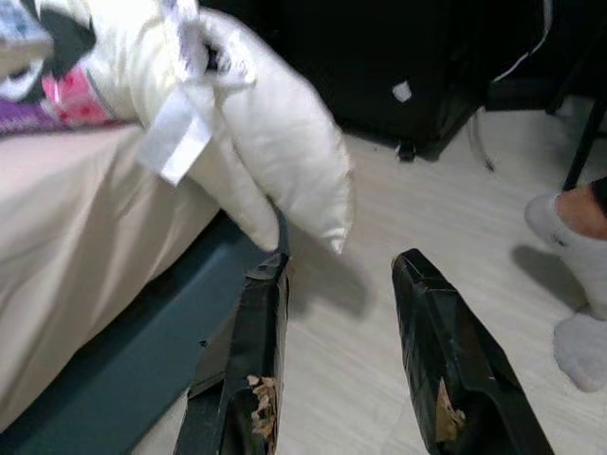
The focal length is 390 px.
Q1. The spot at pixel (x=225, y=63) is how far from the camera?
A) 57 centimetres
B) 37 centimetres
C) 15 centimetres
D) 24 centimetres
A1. B)

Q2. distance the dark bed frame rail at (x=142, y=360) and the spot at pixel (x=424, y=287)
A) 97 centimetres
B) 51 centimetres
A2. B)

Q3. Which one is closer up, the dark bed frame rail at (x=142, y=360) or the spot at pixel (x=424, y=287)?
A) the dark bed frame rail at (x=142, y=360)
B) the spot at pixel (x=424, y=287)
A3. B)

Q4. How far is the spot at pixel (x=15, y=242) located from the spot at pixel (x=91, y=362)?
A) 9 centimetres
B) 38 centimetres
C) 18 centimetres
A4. C)

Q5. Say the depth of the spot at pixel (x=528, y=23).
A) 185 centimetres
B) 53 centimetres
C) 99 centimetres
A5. C)

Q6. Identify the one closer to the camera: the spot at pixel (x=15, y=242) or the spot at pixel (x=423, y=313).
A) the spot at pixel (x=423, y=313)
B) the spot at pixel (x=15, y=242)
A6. A)

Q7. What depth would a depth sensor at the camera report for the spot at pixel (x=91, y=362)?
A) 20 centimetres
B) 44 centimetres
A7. B)

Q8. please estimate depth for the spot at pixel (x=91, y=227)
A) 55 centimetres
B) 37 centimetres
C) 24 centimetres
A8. B)

